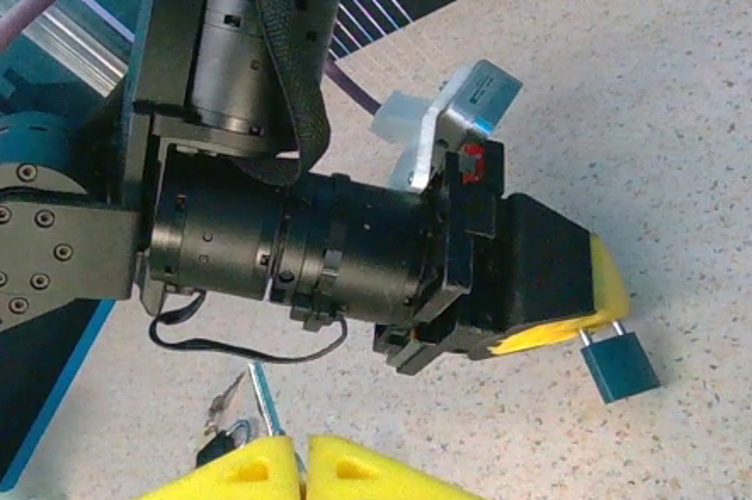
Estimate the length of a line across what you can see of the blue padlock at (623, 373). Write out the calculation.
True span ≈ 2.5 cm
Endpoints: (607, 338), (633, 395)
Apparent span = √((633 - 607)² + (395 - 338)²) = 63 px
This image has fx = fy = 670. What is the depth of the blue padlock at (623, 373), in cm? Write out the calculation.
Distance from the camera = focal length × true span / apparent span = 670 × 2.5 / 63 = 26.6 cm
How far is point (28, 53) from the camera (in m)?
0.877
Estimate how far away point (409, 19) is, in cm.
67.6
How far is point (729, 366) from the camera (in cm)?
26.7
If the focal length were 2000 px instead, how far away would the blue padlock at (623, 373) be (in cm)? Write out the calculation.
Distance from the camera = focal length × true span / apparent span = 2000 × 2.5 / 63 = 79.4 cm
